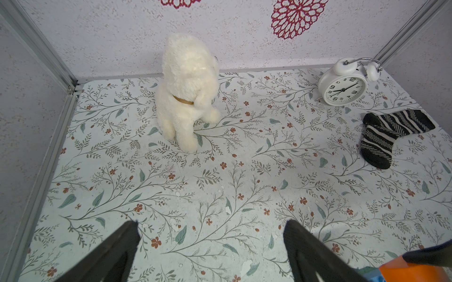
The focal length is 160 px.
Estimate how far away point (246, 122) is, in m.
0.459
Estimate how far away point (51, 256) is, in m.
0.286
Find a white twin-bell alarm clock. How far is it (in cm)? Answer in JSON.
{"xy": [342, 88], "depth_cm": 44.6}
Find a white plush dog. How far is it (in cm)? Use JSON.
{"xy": [188, 93], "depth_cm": 28.6}
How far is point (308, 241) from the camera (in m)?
0.074
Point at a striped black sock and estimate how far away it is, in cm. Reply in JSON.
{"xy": [391, 131], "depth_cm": 46.5}
